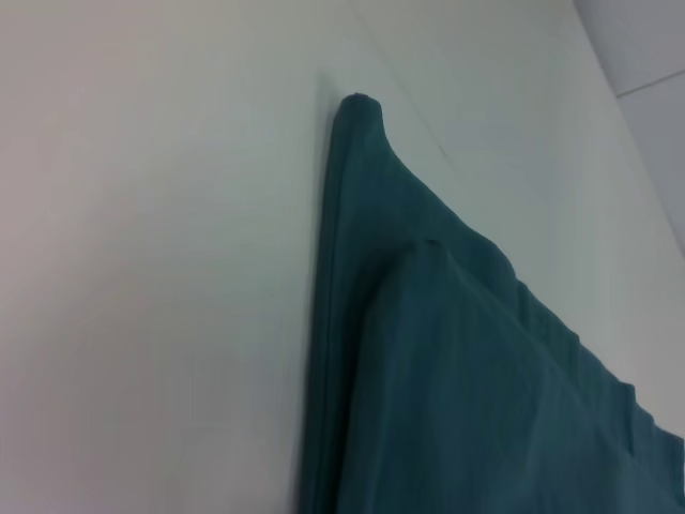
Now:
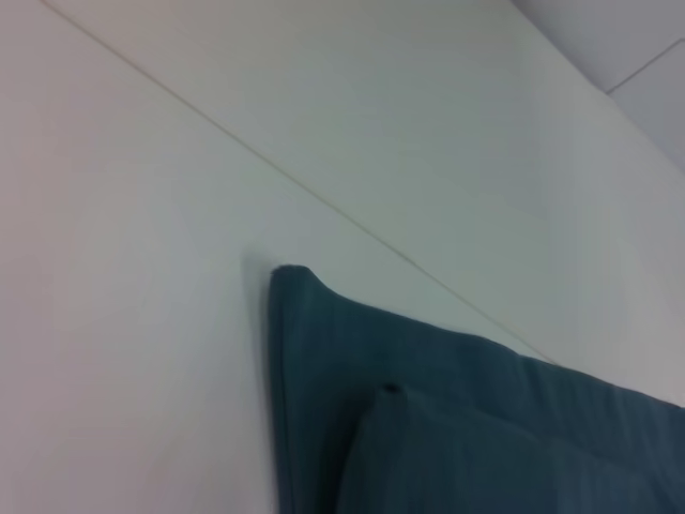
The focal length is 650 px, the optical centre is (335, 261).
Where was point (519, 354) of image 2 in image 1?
[516, 277]
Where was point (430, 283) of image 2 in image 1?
[461, 181]
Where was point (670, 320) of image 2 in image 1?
[625, 310]
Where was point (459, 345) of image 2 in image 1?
[475, 244]
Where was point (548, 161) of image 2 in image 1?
[564, 129]
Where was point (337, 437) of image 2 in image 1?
[373, 268]
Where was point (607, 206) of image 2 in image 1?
[598, 191]
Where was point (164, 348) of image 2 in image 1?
[246, 115]
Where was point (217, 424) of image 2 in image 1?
[279, 207]
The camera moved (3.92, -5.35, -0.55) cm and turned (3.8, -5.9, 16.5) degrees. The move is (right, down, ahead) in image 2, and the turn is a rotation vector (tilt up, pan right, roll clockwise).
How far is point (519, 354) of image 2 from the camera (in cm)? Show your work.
Same point in image 1: (516, 277)
Lens distortion: small
Corrected for the turn = (516, 277) rotated by (-3.8, 5.9, -16.5) degrees = (593, 257)
Disparity in y = 257 - 354 = -97 px
Pixels from centre = 257 - 261 = -4 px
Depth = (focal length * move down - pixels from centre * move ahead) / disparity = (650 * (-5.35) - (-4) * (-0.55)) / (-97) = (-3477.5 - 2.2) / (-97) = -3479.7 / (-97) = 35.9 cm
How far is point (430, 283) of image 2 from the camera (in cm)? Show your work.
Same point in image 1: (461, 181)
Lens distortion: small
Corrected for the turn = (461, 181) rotated by (-3.8, 5.9, -16.5) degrees = (507, 180)
Disparity in y = 180 - 283 = -103 px
Pixels from centre = 180 - 261 = -81 px
Depth = (focal length * move down - pixels from centre * move ahead) / disparity = (650 * (-5.35) - (-81) * (-0.55)) / (-103) = (-3477.5 - 44.55) / (-103) = -3522.05 / (-103) = 34.2 cm
